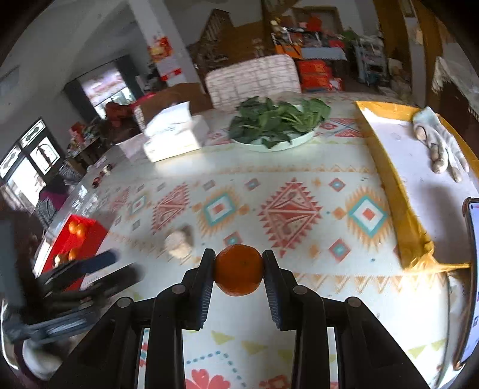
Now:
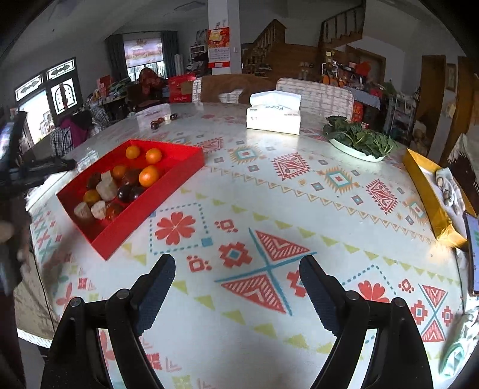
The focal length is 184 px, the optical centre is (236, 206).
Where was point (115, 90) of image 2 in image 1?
[88, 133]
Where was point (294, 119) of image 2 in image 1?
[187, 135]
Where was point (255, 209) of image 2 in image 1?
hidden
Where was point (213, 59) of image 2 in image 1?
[164, 71]
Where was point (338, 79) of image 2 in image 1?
[293, 44]
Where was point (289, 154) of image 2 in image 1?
[174, 189]
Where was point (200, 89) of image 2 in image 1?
[143, 117]
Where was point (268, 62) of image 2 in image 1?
[223, 52]
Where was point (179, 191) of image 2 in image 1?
hidden
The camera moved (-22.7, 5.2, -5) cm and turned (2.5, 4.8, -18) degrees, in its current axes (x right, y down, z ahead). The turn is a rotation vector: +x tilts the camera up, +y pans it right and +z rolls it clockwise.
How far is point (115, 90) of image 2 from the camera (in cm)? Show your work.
Match in image 1: (88, 133)
Lens distortion: too large to triangulate
Estimated depth ≈ 259.4 cm
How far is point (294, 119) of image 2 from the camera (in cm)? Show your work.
Match in image 1: (187, 135)
Lens distortion: too large to triangulate
Estimated depth ≈ 40.0 cm
